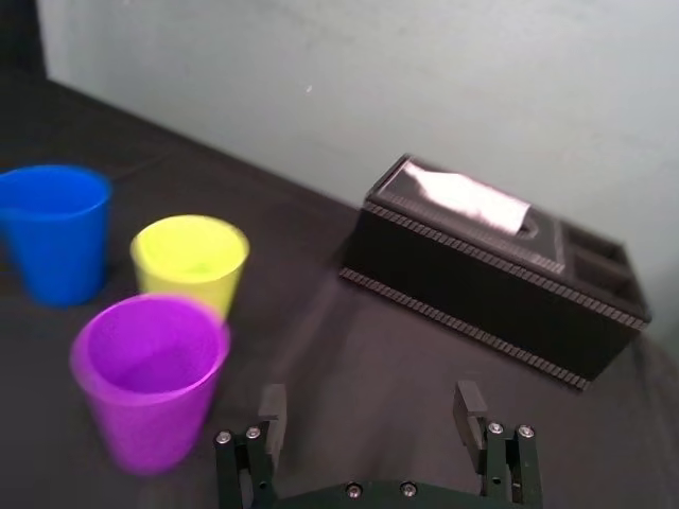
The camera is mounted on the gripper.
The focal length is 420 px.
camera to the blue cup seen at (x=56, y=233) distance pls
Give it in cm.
25.3 centimetres.
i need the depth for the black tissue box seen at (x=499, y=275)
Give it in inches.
13.3 inches.
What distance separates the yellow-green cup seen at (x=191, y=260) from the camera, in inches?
11.4 inches.
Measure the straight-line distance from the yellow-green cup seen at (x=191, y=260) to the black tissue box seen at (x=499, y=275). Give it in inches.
9.3 inches.
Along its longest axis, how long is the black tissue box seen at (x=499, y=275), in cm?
23.7 centimetres.
